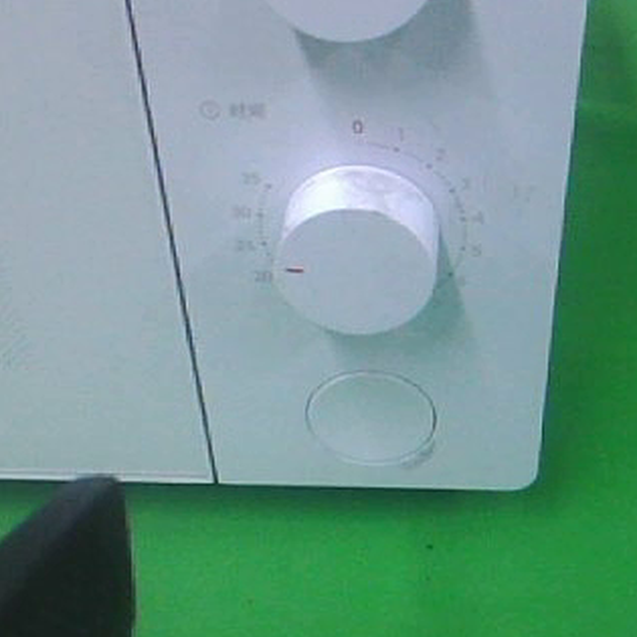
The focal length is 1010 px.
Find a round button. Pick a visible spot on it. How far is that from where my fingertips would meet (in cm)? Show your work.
Where the fingertips would meet: at (403, 532), depth ≈ 12.0 cm
Round button: at (371, 417), depth ≈ 27.6 cm
Forward = object depth − fingertip depth = 27.6 − 12.0 = 15.6 cm
Right of the fingertips ≈ -0.9 cm
Down from the fingertips ≈ 0.9 cm
Straight-line distance = √(forward² + right² + down²) = √(15.6² + (-0.9)² + 0.9²) = 15.7 cm
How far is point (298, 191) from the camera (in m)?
0.228
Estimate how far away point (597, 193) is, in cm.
45.2
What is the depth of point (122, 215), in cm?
23.7
